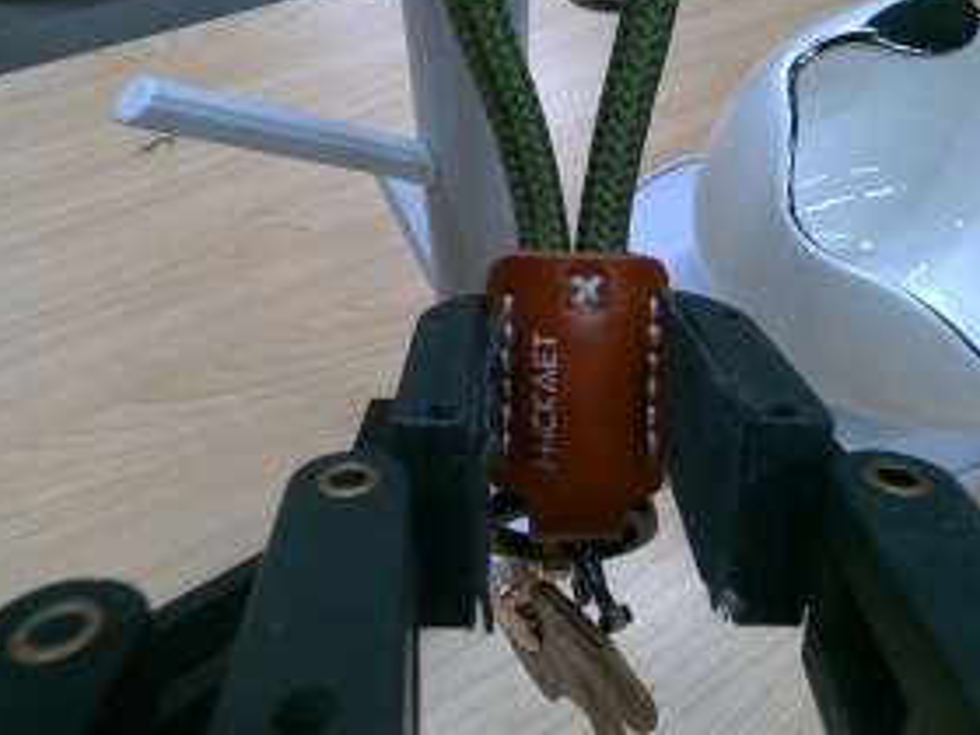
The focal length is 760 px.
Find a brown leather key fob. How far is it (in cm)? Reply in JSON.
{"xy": [575, 383], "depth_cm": 9.1}
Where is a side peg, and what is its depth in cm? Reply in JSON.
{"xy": [274, 134], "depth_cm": 11.0}
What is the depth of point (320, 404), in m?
0.26
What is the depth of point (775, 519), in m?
0.08
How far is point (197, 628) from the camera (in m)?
0.07
